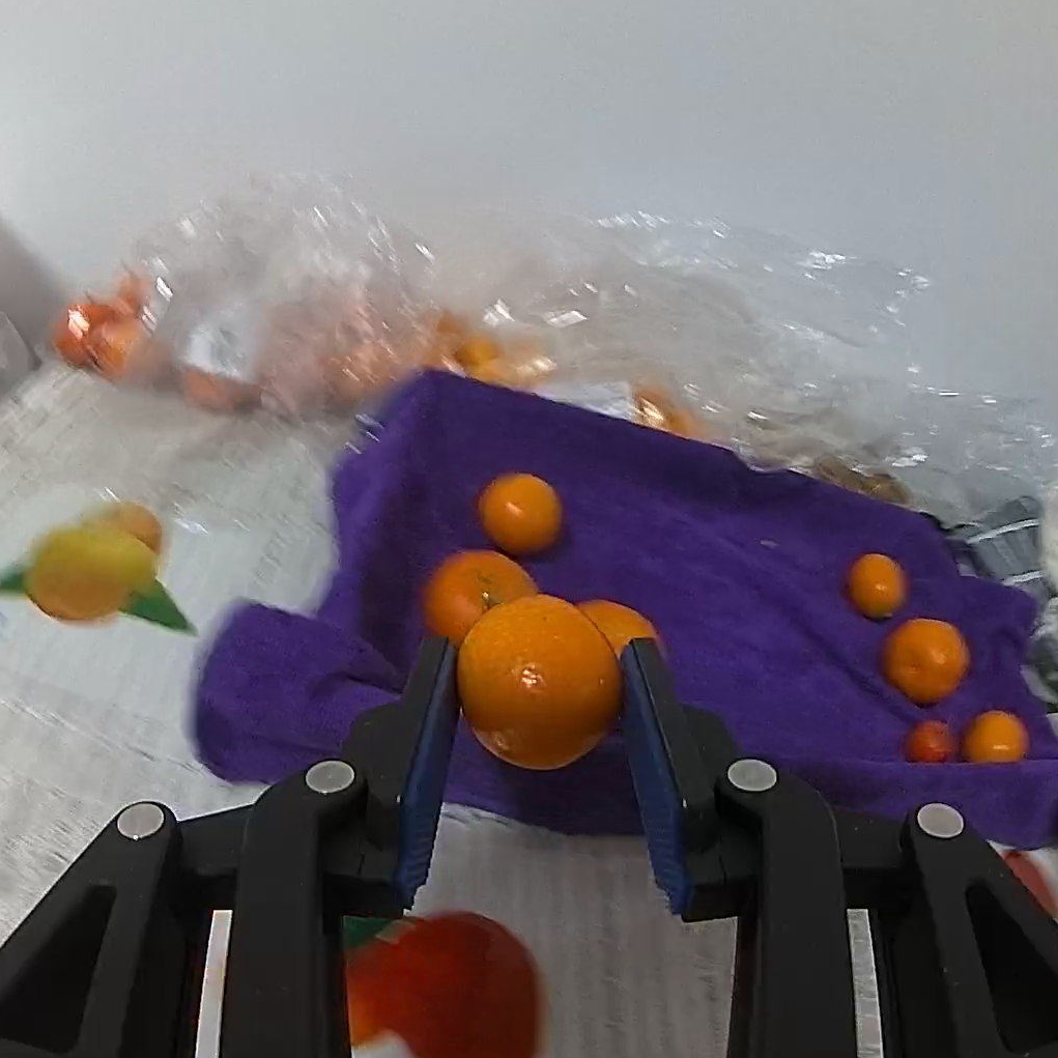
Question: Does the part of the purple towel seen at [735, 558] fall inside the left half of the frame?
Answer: No

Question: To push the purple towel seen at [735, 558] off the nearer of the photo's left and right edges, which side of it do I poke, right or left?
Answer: Left

